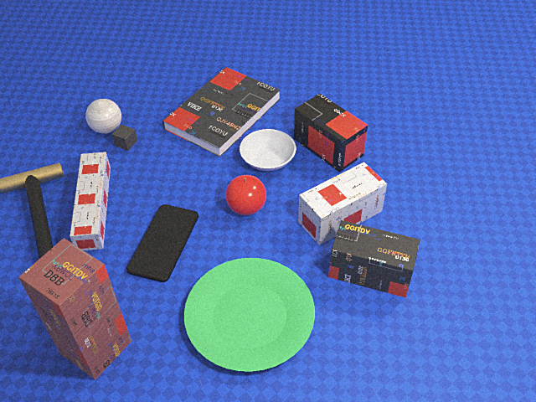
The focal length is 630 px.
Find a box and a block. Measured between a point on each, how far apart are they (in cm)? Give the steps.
Box: pixel (341, 202), depth ~ 100.4 cm
Block: pixel (124, 137), depth ~ 116.9 cm
Gap across the image ~ 40.3 cm
Depth gap = 116.9 - 100.4 = 16.5 cm
Straight-line distance = sqrt(gap across the image**2 + depth gap**2) = sqrt(40.3**2 + 16.5**2) = 43.5 cm
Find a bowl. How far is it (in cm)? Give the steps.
Position in the image: (267, 149)
Edge pixels: (239, 149), (295, 149)
Size in the image = 295 - 239 = 56 px
Actual size ~ 10.2 cm
Depth = focal length * actual size / size in the image = 630 * 10.2 / 56 = 114.8 cm
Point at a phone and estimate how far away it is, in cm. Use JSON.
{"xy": [162, 243], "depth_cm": 103.3}
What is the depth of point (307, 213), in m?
1.02
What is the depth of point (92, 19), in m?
1.49
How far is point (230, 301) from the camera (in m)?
0.96
